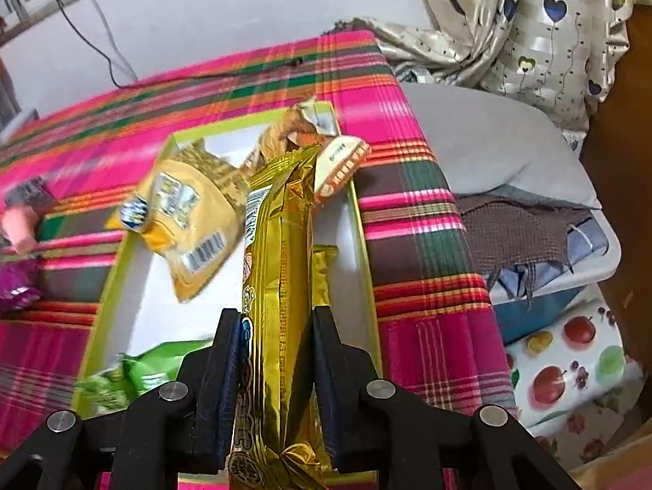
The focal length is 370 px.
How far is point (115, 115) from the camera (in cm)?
52.1
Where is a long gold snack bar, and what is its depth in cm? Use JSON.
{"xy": [278, 295], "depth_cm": 11.2}
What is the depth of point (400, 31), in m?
0.614
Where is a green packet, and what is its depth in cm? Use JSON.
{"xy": [148, 367], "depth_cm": 15.1}
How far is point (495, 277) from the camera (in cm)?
49.6
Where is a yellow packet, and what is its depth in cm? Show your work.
Location: (184, 210)
Edge pixels: (157, 254), (229, 163)
Size in pixels = √((229 - 157)² + (254 - 163)²) = 116 px
Physical size ≈ 7.8 cm
Depth = focal length × physical size / size in pixels = 370 × 7.8 / 116 = 24.9 cm
